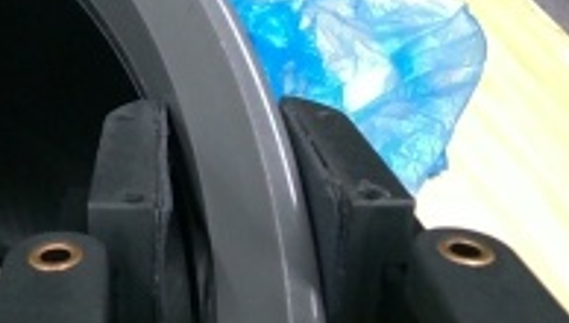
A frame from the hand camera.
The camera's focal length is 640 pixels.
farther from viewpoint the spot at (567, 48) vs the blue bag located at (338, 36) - the spot at (567, 48)
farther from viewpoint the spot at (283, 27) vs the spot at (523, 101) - the spot at (523, 101)
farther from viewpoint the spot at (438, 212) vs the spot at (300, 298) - the spot at (438, 212)
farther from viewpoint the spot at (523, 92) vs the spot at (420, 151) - the spot at (523, 92)
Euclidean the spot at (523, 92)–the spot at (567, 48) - 59 mm
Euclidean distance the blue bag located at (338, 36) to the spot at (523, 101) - 141 mm
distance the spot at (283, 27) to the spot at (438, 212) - 147 mm
